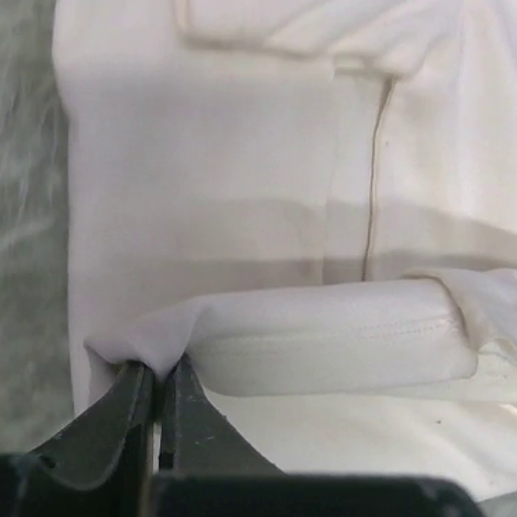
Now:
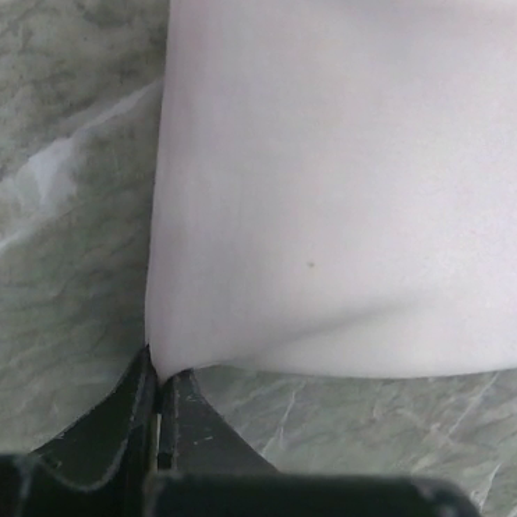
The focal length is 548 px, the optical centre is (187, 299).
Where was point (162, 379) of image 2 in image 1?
on the gripper
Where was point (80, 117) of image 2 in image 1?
hidden
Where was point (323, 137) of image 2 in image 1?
hidden
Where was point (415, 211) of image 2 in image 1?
hidden
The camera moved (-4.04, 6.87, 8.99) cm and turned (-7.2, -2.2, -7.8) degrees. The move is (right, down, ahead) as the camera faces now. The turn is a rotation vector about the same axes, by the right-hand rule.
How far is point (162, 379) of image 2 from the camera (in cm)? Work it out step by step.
In image 1: it moves with the camera, so can't triangulate
Depth ≈ 12.2 cm
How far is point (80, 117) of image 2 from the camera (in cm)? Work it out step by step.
In image 1: hidden, so can't triangulate
Depth ≈ 12.3 cm
